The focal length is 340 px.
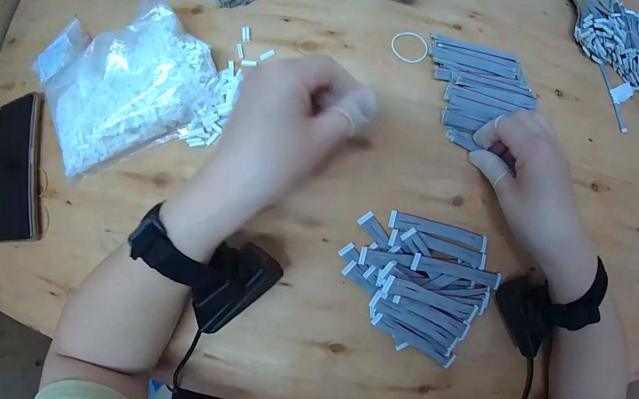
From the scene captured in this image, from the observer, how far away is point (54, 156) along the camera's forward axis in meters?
0.274

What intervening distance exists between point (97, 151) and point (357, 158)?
0.728 feet

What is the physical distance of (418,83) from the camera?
275 mm

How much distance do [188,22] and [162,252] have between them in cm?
22.4

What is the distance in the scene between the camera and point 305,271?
0.270 m

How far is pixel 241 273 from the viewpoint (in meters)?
0.210

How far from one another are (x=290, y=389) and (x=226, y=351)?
0.214ft

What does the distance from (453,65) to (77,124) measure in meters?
0.329

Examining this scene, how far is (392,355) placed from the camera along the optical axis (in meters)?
0.263

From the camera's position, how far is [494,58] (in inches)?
10.47

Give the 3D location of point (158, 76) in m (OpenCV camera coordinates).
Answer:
(-0.123, -0.097, 0.232)

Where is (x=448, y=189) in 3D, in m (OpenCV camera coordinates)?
(0.107, -0.008, 0.271)

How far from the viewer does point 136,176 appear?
0.272m

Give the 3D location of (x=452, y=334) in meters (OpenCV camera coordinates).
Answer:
(0.110, 0.108, 0.249)

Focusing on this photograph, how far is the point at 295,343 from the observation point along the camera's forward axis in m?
0.266

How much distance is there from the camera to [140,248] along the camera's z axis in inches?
6.75
